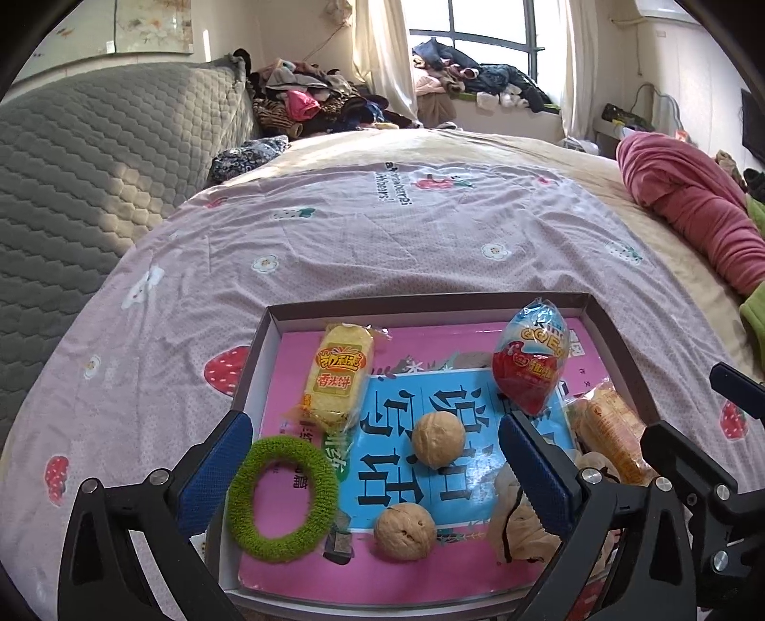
Which would be the incorrect pick if the instruction was 'take the one on the left in this view', the red-and-blue foil egg at pixel [531, 363] or the yellow snack pack? Answer: The red-and-blue foil egg
With only leftward moves allowed in the camera's view, which of the red-and-blue foil egg at pixel [531, 363] or the yellow snack pack should be moved to close the gap between them? Answer: The red-and-blue foil egg
